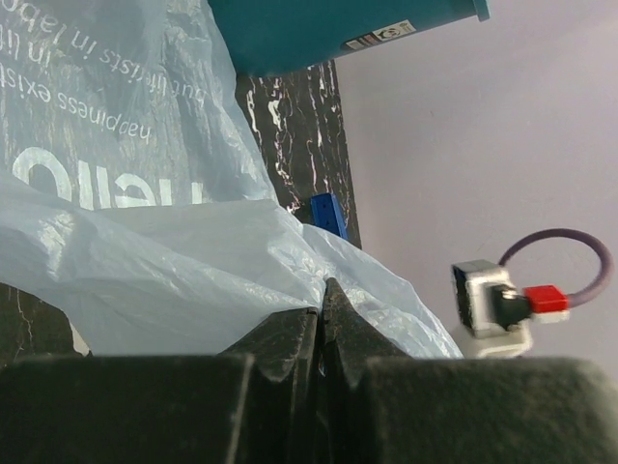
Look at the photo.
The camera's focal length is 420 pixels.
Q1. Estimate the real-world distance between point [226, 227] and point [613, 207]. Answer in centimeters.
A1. I get 64.0 cm.

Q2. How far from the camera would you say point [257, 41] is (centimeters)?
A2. It's roughly 38.9 cm from the lens.

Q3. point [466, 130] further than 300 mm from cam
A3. Yes

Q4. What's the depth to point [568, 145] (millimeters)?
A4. Looks like 617 mm.

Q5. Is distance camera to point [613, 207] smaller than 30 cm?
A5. No

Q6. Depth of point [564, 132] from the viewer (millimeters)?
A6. Roughly 619 mm from the viewpoint.

